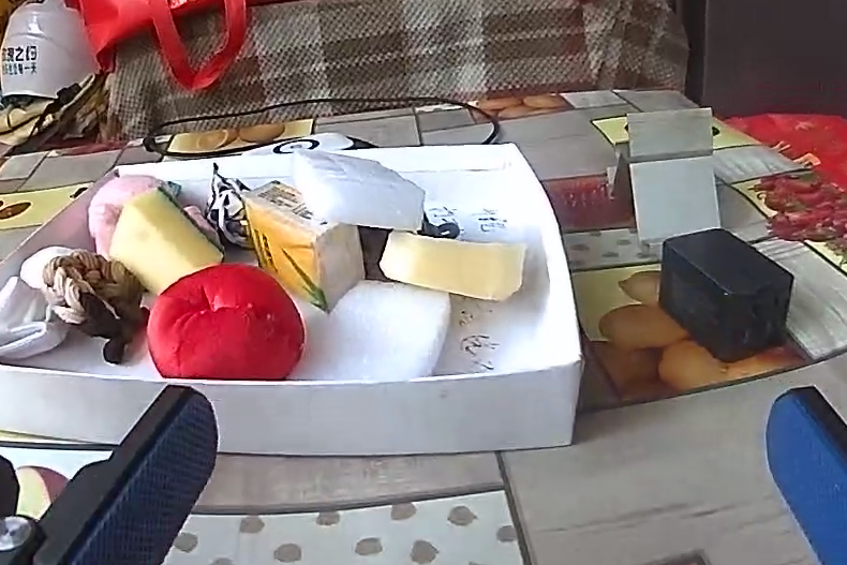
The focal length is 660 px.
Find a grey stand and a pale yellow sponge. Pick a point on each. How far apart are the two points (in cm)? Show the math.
Grey stand: at (671, 181), depth ≈ 39.8 cm
Pale yellow sponge: at (454, 264), depth ≈ 29.3 cm
Difference across the image ≈ 13.3 cm
Depth difference = 39.8 − 29.3 = 10.5 cm
Straight-line distance = √(difference across the image² + depth difference²) = √(13.3² + 10.5²) = 16.9 cm
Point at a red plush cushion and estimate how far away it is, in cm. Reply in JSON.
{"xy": [226, 323], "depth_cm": 23.5}
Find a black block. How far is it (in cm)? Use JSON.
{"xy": [727, 294], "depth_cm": 27.4}
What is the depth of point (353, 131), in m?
0.627
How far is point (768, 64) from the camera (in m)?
0.816
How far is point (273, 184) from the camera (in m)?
0.345
